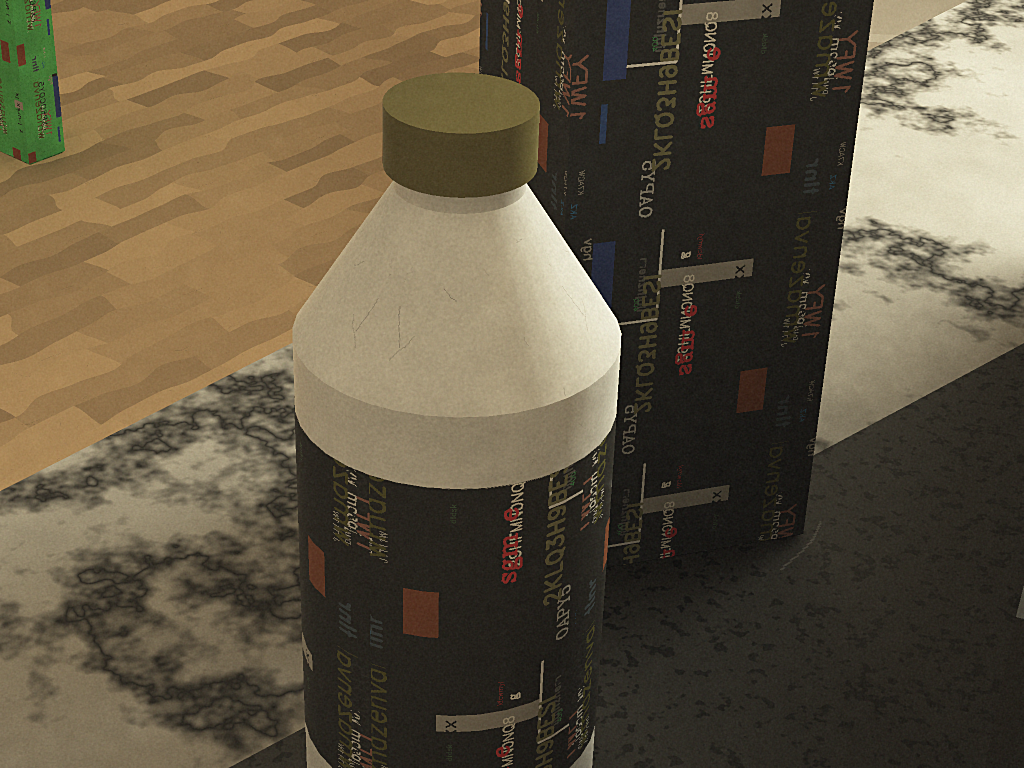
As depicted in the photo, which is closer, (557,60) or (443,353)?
(443,353)

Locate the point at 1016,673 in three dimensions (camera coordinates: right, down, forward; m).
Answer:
(0.081, 0.047, 0.307)

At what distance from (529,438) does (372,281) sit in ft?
0.140

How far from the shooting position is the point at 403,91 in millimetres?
366

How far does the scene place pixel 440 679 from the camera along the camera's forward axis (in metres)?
0.392

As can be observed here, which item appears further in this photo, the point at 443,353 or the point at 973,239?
the point at 973,239

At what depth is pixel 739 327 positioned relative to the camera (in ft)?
1.587

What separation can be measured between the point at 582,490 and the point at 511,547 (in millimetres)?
19

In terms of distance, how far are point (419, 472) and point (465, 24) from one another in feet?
9.314

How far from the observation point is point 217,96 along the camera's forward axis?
9.332 ft

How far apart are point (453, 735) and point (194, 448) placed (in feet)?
0.606

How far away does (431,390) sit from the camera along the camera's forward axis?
0.359 metres

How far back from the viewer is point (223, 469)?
547mm

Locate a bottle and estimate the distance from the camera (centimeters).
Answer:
[454,456], 36.4 centimeters

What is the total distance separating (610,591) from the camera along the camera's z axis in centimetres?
50.3

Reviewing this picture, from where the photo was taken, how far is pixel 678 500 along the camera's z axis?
506 mm

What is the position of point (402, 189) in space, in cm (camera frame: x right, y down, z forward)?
(-2.1, -3.7, 36.4)

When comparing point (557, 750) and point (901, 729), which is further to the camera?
point (901, 729)
